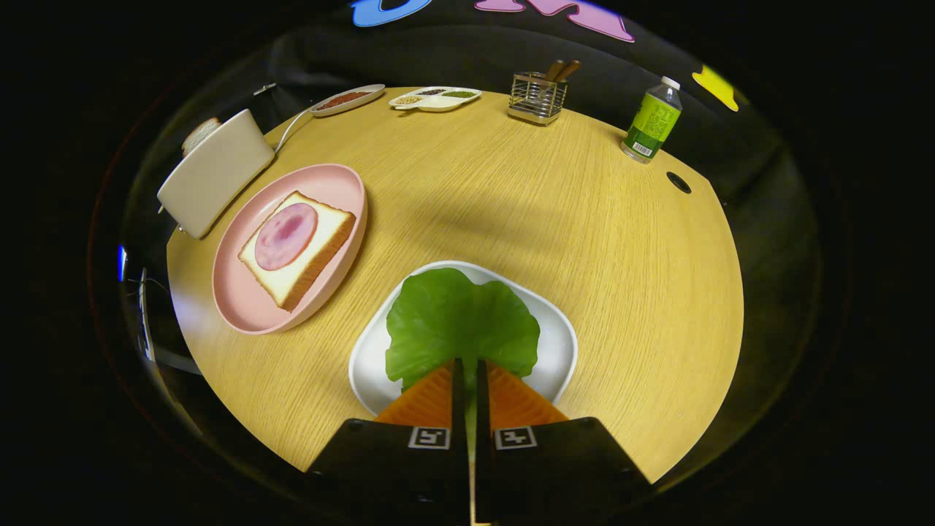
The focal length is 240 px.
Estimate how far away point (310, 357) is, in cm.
16.4
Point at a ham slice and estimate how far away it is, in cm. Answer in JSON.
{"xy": [287, 234], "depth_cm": 18.2}
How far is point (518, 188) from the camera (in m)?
0.244
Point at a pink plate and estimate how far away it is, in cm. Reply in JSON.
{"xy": [329, 183], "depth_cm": 23.2}
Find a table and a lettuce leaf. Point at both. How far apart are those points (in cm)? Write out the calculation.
Table: pixel (510, 219), depth ≈ 22.4 cm
Lettuce leaf: pixel (456, 321), depth ≈ 15.5 cm
Offset in the image plane ≈ 10.6 cm
Depth offset = 22.4 - 15.5 = 6.9 cm
Distance = √(offset in the image plane² + depth offset²) = √(10.6² + 6.9²) = 12.6 cm
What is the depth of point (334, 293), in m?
0.190
